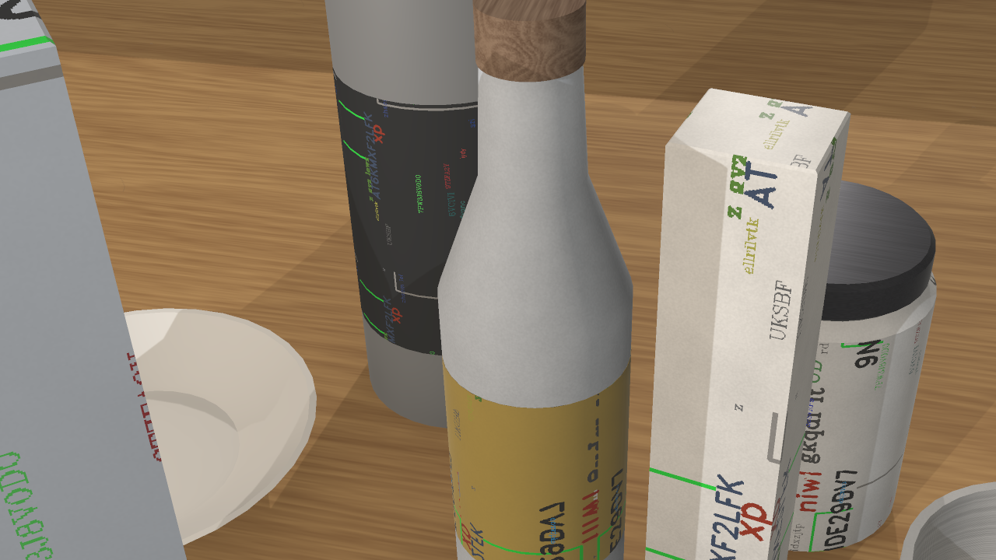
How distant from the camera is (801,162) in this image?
1.036ft

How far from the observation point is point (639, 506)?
19.32 inches

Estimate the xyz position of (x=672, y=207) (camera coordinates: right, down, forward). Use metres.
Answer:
(0.048, -0.020, 0.337)

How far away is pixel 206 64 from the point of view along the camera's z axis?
0.855 metres

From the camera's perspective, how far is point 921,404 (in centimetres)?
53.5

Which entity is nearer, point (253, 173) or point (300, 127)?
point (253, 173)

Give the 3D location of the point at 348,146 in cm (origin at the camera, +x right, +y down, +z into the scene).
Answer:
(-5.9, -5.2, 48.1)

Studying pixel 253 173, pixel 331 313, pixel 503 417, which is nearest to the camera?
pixel 503 417

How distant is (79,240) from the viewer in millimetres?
176

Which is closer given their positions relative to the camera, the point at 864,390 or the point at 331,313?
the point at 864,390

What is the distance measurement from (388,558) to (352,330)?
5.89 inches

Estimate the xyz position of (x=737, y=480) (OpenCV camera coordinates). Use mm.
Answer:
(74, 62, 380)

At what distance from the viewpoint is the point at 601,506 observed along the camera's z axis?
15.75 inches

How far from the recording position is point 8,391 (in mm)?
183

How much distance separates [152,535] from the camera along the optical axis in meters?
0.210

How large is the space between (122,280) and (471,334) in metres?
0.334

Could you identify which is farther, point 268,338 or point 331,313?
point 331,313

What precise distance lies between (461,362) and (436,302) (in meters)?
0.127

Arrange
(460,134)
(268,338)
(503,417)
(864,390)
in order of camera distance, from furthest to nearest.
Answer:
(268,338)
(460,134)
(864,390)
(503,417)

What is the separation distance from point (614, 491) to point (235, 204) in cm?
36.5

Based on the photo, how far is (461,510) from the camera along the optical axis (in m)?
0.412

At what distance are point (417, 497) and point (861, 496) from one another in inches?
6.81

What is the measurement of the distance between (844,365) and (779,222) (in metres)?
0.104
